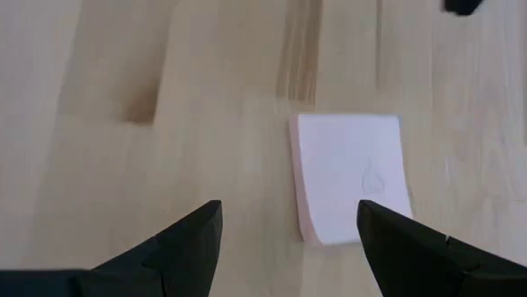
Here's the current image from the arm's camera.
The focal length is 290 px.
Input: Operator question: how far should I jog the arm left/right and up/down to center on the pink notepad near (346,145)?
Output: Move 42 mm right and 2 mm up to align with the pink notepad.
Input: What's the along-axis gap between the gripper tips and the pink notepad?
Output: About 77 mm.
